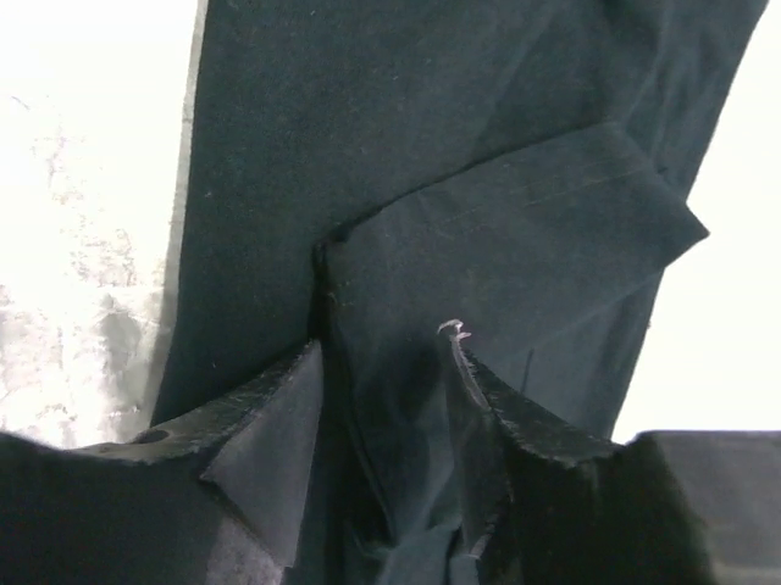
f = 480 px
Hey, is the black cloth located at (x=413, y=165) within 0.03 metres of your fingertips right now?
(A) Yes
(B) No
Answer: (B)
